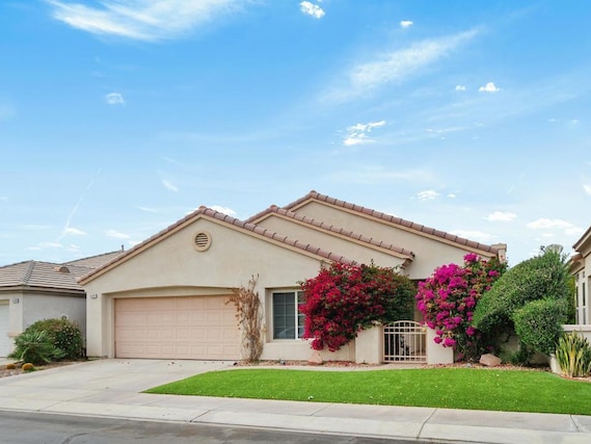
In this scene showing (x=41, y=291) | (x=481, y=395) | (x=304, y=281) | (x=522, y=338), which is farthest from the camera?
(x=41, y=291)

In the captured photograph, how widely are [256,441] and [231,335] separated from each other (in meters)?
10.9

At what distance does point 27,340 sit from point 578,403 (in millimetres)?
16862

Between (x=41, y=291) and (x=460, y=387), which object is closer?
(x=460, y=387)

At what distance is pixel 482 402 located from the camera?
12125 mm

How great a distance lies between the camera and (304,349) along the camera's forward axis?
774 inches

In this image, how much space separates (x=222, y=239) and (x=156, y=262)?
104 inches

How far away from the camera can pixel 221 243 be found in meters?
21.3

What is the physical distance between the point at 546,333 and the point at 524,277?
1.71 m

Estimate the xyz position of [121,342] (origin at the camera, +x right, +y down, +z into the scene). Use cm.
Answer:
(-610, 421, 2271)

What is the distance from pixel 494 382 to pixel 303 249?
797cm

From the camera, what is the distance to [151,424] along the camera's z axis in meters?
11.6

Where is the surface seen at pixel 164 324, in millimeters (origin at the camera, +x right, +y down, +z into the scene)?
(-4432, 3484, 22008)

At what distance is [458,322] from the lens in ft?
55.8

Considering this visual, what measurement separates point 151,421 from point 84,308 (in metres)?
15.9

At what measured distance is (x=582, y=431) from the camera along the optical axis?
10.1m

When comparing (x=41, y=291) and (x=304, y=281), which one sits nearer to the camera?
(x=304, y=281)

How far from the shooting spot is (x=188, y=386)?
49.8 ft

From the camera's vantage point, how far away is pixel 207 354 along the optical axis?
21147 millimetres

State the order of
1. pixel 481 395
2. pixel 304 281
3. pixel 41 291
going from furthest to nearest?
pixel 41 291 > pixel 304 281 > pixel 481 395

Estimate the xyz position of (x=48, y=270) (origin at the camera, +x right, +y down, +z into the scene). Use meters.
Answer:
(-10.27, 2.03, 26.96)

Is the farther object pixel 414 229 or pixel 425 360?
pixel 414 229

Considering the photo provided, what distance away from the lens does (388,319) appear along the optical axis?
61.6 feet
